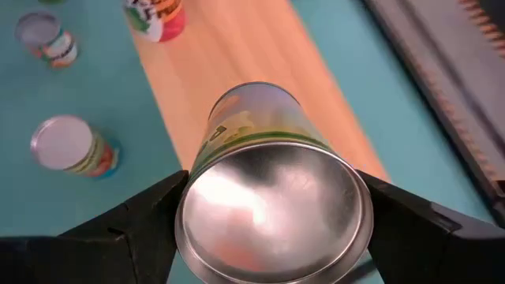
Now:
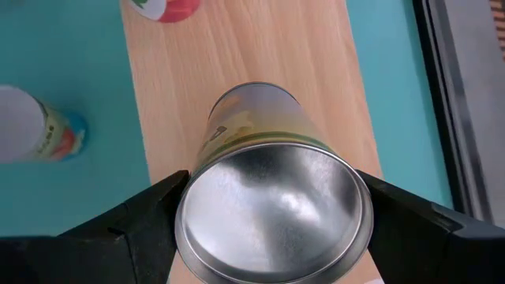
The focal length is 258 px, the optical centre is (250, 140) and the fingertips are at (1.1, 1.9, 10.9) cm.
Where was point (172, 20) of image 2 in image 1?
[169, 38]
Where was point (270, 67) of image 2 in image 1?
[254, 71]
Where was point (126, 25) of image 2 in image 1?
[139, 51]
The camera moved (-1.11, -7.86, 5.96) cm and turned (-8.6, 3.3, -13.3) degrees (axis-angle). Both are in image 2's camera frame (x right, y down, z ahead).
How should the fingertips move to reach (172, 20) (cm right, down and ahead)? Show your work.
Match in image 1: (169, 38)
Lens distortion: small
Corrected for the turn = (169, 38) rotated by (8.6, -3.3, 13.3) degrees = (178, -32)
Shift in y = -32 − 20 = -52 px
Pixels from centre = -32 − 140 = -172 px
Depth = (focal length × move down − pixels from centre × move ahead) / shift = (258 × (-7.86) − (-172) × 5.96) / (-52) = (-2027.88 − (-1025.12)) / (-52) = -1002.76 / (-52) = 19.3 cm
Right of the camera ≈ -5.9 cm
Down from the camera ≈ -9.1 cm
From the fingertips = (right, down, depth) − fingertips = (-5.9, -9.1, 19.3) − (1.1, 1.9, 10.9) = (-7.0, -11.0, 8.4) cm
Would the fingertips close on that exact spot? no
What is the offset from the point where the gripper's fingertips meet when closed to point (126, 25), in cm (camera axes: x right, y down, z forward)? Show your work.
Match in image 1: (139, 51)
Lens distortion: small
Corrected for the turn = (139, 51) rotated by (8.6, -3.3, 13.3) degrees = (143, -26)
Shift in y = -26 − 25 = -51 px
Pixels from centre = -26 − 140 = -166 px
Depth = (focal length × move down − pixels from centre × move ahead) / shift = (258 × (-7.86) − (-166) × 5.96) / (-51) = (-2027.88 − (-989.36)) / (-51) = -1038.52 / (-51) = 20.4 cm
Right of the camera = (x − centre x) × depth / focal length = (126 − 250) × 20.4 / 258 = -9.8 cm
Down from the camera = (y − centre y) × depth / focal length = (25 − 140) × 20.4 / 258 = -9.1 cm
From the fingertips = (right, down, depth) − fingertips = (-9.8, -9.1, 20.4) − (1.1, 1.9, 10.9) = (-10.9, -11.0, 9.5) cm
Would the fingertips close on that exact spot? no
